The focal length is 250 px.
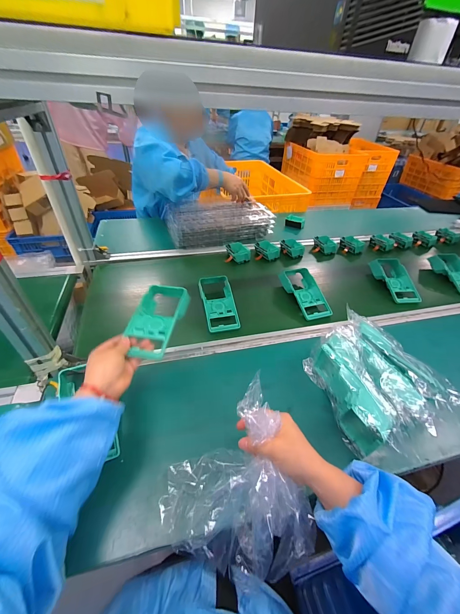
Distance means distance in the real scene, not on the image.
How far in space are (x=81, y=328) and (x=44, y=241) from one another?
1.329 metres

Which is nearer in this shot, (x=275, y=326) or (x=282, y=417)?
(x=282, y=417)

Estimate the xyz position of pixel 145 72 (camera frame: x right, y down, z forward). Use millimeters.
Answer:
(-306, -851, 926)

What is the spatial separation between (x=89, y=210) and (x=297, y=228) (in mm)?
1457

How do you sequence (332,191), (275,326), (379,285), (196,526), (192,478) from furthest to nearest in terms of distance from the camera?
(332,191) > (379,285) > (275,326) > (192,478) > (196,526)

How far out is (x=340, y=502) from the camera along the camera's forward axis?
30.1cm

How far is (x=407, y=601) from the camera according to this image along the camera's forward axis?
9.91 inches

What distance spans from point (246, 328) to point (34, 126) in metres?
0.710

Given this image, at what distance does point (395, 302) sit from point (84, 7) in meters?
0.863

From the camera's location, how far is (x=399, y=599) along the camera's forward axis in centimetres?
25.5

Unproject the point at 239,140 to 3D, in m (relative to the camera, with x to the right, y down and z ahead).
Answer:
(0.087, -1.572, 2.403)

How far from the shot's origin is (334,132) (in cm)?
231.9

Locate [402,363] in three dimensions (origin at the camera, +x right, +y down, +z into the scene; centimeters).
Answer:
(32.3, 10.5, 47.8)

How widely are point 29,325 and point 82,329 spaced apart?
1.409 feet

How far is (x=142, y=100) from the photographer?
0.974 metres

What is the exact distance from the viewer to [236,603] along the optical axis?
357 mm

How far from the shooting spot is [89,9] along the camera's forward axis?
25.5cm

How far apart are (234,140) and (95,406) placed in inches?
107.30

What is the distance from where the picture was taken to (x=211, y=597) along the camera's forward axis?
14.71 inches

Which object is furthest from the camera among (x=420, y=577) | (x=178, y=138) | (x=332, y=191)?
(x=332, y=191)

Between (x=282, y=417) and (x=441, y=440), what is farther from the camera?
(x=441, y=440)

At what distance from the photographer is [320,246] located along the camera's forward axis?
963 millimetres

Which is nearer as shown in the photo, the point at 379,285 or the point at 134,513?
the point at 134,513
